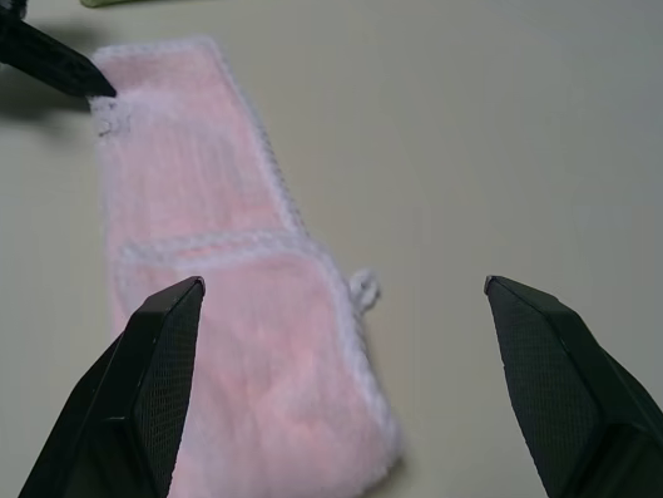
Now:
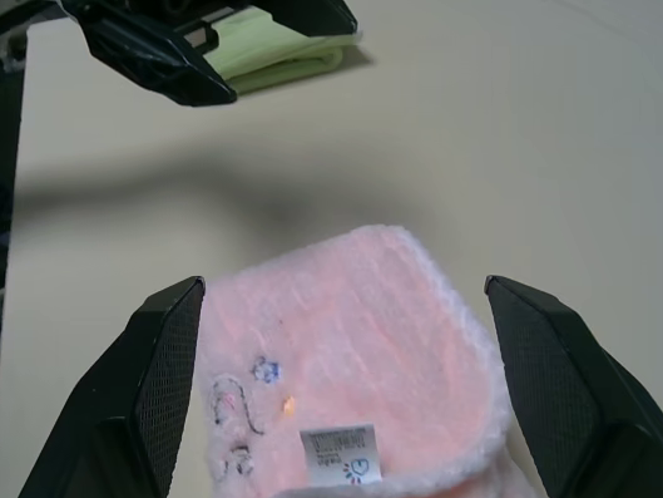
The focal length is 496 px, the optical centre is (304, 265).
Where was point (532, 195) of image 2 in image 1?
[394, 130]
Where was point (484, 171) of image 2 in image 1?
[356, 104]
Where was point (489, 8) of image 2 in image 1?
out of view
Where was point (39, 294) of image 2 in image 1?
out of view
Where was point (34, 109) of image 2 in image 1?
out of view
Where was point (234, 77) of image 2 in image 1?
out of view
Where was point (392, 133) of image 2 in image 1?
[278, 60]
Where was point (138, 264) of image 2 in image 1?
[9, 163]
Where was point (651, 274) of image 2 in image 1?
[478, 203]
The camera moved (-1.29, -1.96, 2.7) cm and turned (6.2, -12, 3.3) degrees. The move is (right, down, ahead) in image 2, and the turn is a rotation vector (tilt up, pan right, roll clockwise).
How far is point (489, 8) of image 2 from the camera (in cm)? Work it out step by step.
Same point in image 1: out of view, so can't triangulate
Depth ≈ 46.7 cm
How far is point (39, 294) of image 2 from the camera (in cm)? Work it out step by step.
Same point in image 1: out of view, so can't triangulate
Depth ≈ 32.1 cm
